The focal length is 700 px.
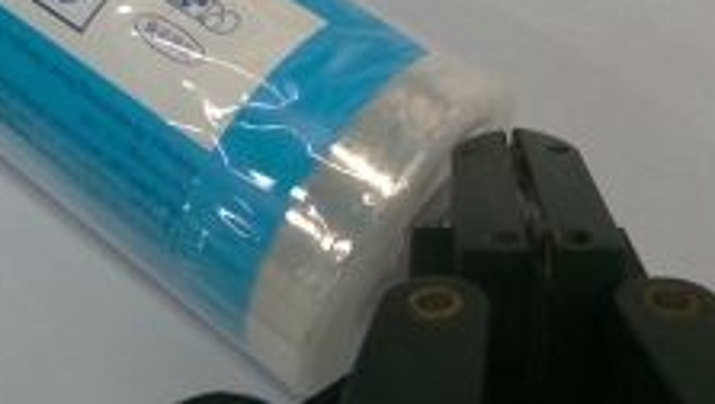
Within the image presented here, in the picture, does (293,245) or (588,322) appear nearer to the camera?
(588,322)

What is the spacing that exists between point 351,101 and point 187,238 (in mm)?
31

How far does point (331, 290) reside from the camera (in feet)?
0.319

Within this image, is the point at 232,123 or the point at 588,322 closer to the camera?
the point at 588,322

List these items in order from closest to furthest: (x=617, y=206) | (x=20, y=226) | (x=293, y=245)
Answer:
(x=293, y=245), (x=617, y=206), (x=20, y=226)

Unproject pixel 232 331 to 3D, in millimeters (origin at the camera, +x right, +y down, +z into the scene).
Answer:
(-19, 20, 112)

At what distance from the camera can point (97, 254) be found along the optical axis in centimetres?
16.2

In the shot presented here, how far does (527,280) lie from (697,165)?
83mm

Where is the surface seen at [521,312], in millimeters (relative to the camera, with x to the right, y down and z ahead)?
(18, 12, 77)

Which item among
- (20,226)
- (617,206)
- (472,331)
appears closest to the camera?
(472,331)

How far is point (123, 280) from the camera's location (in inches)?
6.29

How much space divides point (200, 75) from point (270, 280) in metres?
0.030

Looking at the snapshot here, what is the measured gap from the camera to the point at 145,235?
11.1 cm

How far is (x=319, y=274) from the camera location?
9.7 cm

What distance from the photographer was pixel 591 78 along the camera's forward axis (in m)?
0.148

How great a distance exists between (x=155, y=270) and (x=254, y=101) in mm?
37

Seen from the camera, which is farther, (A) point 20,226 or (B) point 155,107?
(A) point 20,226

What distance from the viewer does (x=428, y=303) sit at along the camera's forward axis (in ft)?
0.242

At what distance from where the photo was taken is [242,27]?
10.1 cm

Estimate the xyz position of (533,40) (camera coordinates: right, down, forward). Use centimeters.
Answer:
(4.0, -3.7, 15.2)

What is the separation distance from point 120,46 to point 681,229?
4.33 inches

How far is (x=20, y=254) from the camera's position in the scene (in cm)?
16.6

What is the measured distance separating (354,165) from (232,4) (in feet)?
0.102
